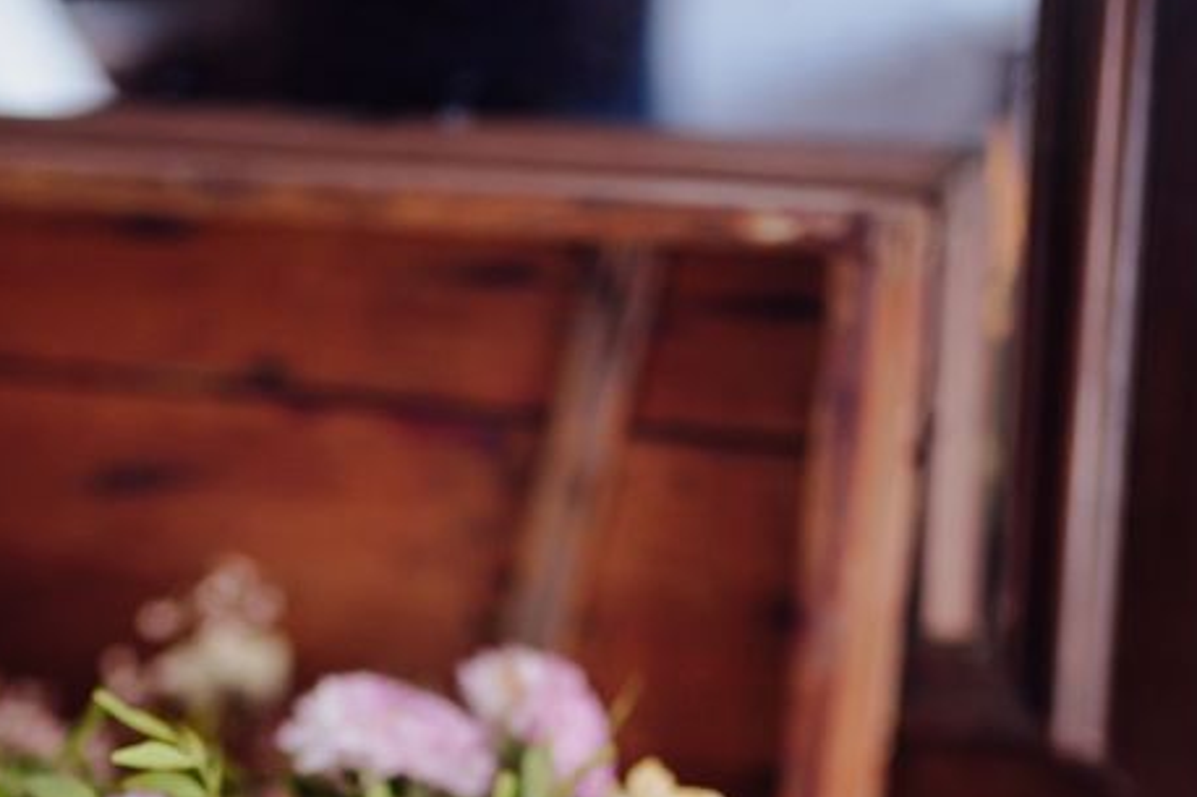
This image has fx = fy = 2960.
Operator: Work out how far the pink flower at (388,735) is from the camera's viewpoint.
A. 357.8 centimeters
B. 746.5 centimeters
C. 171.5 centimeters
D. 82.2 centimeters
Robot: D. 82.2 centimeters
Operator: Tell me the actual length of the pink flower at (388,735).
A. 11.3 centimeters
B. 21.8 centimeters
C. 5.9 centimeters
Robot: C. 5.9 centimeters
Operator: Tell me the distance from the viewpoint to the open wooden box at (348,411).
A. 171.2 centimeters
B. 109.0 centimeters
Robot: B. 109.0 centimeters
